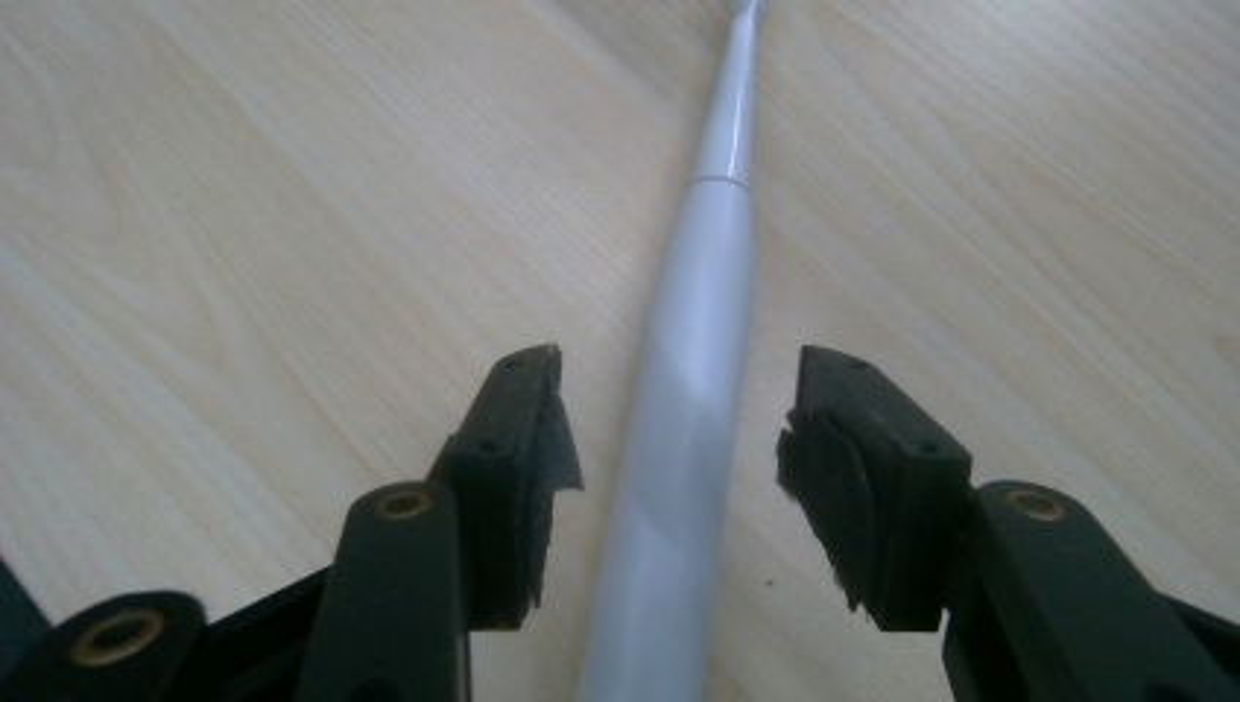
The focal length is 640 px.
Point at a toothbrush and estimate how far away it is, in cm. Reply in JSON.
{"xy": [647, 650], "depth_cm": 12.9}
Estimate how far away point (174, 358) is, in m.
0.160
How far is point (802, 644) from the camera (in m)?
0.149
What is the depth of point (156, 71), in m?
0.180
